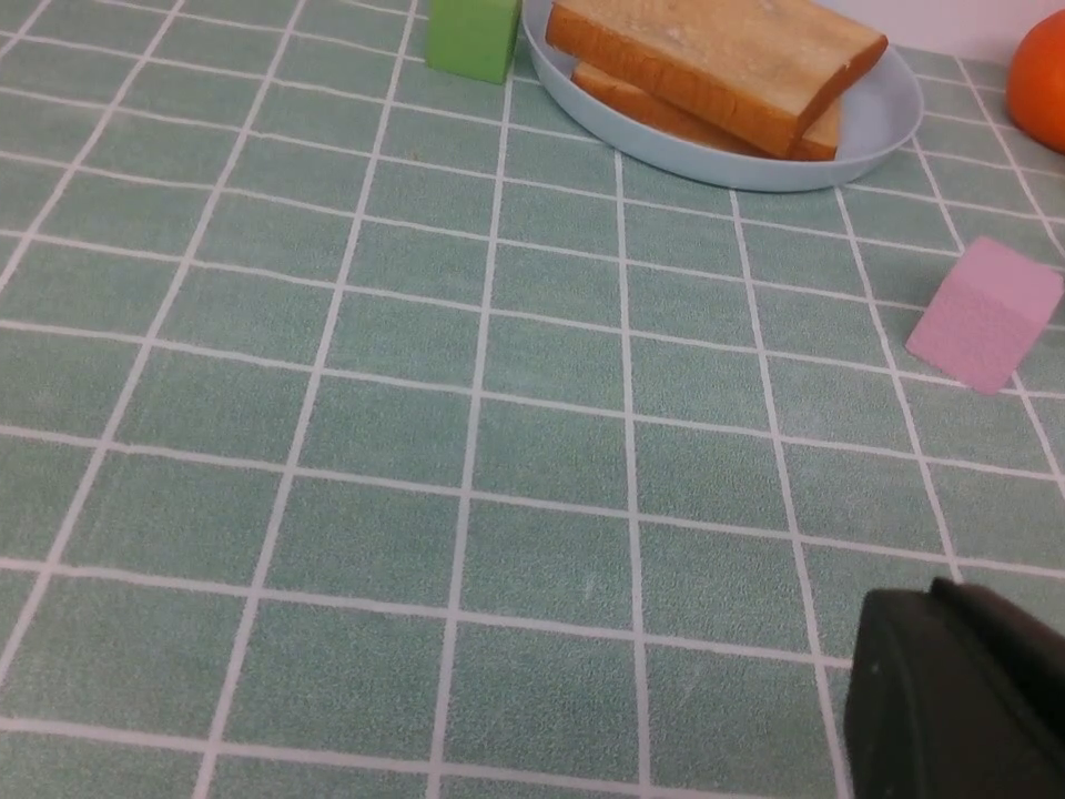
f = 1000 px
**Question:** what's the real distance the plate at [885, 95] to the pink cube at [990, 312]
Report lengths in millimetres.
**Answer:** 184 millimetres

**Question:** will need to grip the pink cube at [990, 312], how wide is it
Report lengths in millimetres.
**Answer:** 35 millimetres

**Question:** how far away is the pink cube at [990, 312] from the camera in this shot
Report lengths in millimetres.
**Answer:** 339 millimetres

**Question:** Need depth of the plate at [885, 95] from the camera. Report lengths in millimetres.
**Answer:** 480 millimetres

